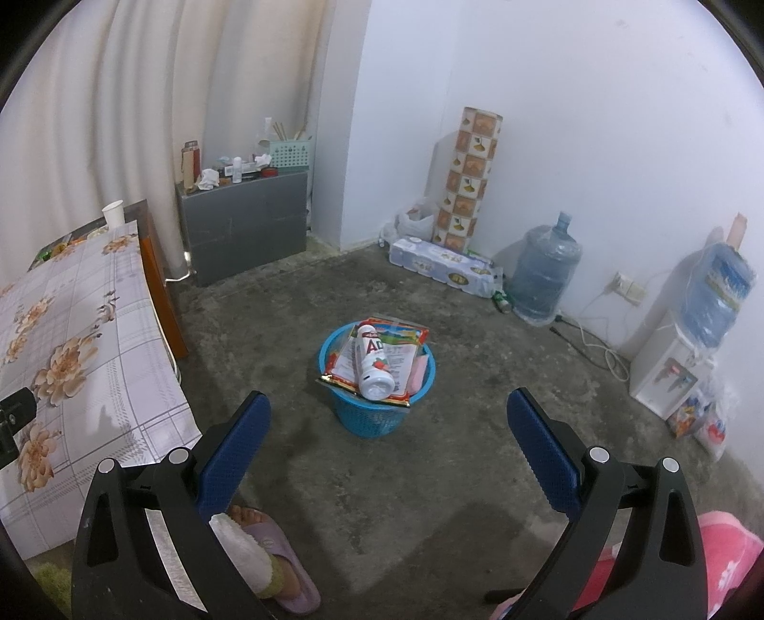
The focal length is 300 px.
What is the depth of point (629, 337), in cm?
112.1
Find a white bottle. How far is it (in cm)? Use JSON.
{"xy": [375, 369], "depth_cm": 48.2}
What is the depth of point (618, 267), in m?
1.062
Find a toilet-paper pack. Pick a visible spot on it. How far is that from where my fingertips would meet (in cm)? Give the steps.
Where the fingertips would meet: pixel (391, 394), depth ≈ 12.9 cm
Toilet-paper pack: pixel (441, 267), depth ≈ 131.9 cm
Forward = object depth − fingertip depth = 131.9 − 12.9 = 119.0 cm
Right of the fingertips ≈ 24.1 cm
Down from the fingertips ≈ -24.5 cm
Total distance = √(forward² + right² + down²) = √(119.0² + 24.1² + (-24.5)²) = 123.9 cm
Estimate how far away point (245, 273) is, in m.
1.170
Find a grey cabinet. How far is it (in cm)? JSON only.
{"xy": [246, 229], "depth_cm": 108.0}
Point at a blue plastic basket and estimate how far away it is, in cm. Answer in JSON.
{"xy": [370, 419], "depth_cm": 61.2}
